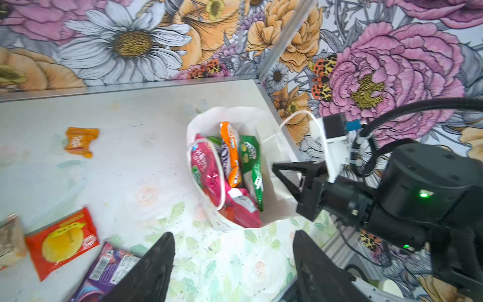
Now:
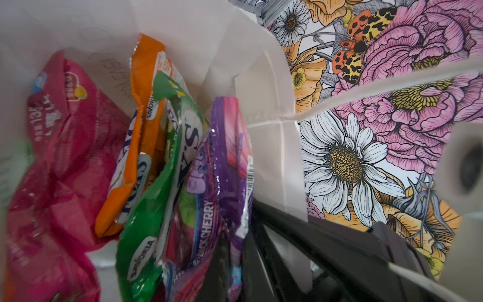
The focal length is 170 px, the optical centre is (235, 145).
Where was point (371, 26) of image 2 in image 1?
[326, 66]
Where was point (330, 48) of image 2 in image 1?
[307, 84]
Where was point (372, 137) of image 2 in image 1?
hidden
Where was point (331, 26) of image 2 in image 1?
[303, 71]
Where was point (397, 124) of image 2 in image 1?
[366, 118]
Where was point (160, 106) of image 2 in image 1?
[234, 142]
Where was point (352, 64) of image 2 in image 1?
[324, 90]
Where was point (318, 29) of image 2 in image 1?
[295, 75]
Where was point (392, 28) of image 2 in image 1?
[338, 64]
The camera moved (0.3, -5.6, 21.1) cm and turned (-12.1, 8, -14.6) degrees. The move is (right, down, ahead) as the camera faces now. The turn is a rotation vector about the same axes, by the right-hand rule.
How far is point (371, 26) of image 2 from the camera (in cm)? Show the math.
Same point in image 1: (326, 66)
Lens distortion: small, but non-square pixels can throw off triangulation
Depth ≈ 40.1 cm
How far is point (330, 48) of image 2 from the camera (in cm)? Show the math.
Same point in image 1: (307, 84)
Lens distortion: small, but non-square pixels can throw off triangulation
Depth ≈ 47.6 cm
